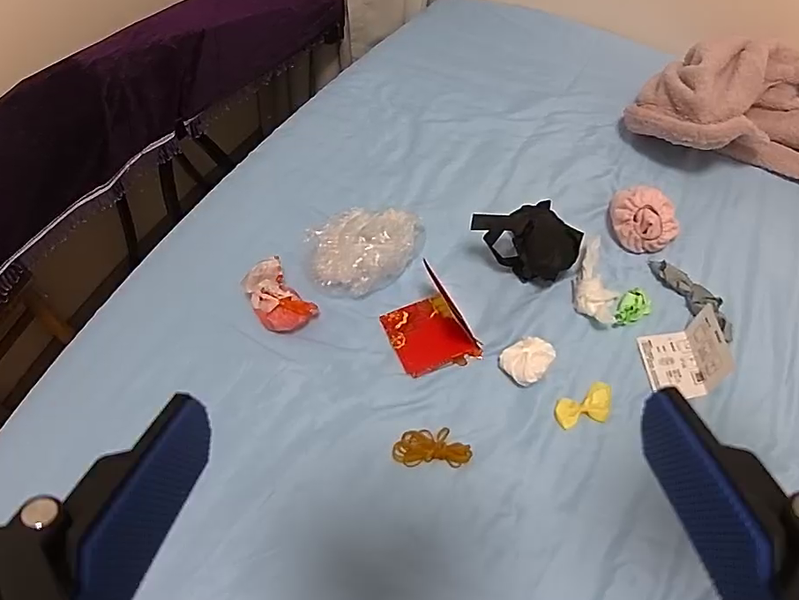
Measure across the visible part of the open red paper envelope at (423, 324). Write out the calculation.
Real size: about 8.6 cm
Edges: (391, 345), (455, 306)
Size in the image = sqrt((455 - 391)^2 + (345 - 306)^2) = 75 px
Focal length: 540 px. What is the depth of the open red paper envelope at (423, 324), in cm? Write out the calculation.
Distance = focal length * real size / size in the image = 540 * 8.6 / 75 = 61.9 cm
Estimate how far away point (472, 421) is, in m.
0.540
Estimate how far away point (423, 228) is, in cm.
70.5
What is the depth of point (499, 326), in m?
0.609
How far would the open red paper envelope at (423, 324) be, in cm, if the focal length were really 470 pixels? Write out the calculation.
Distance = focal length * real size / size in the image = 470 * 8.6 / 75 = 53.9 cm
